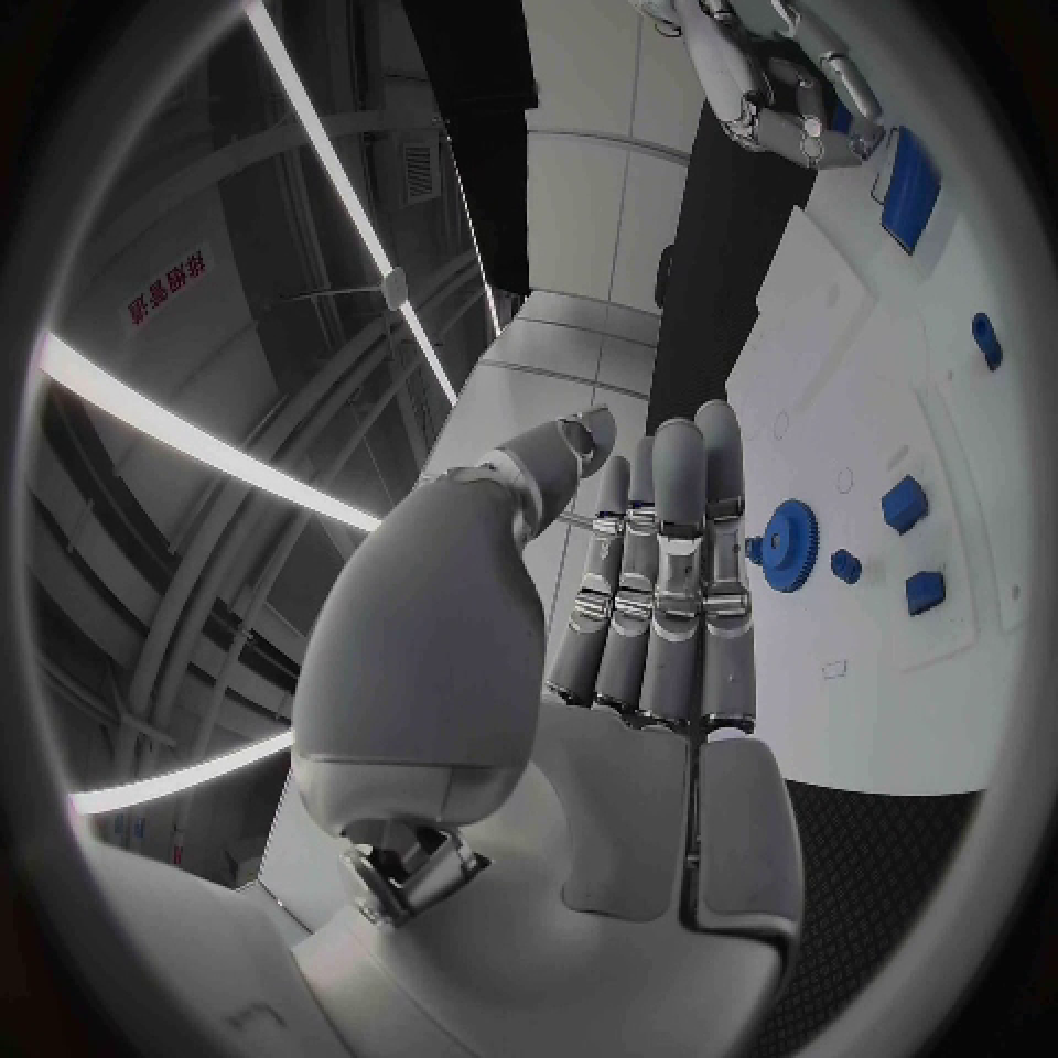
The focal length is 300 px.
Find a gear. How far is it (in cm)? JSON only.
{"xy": [787, 536], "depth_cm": 16.9}
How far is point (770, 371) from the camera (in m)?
0.232
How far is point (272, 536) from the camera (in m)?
1.620
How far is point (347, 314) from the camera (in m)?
2.140
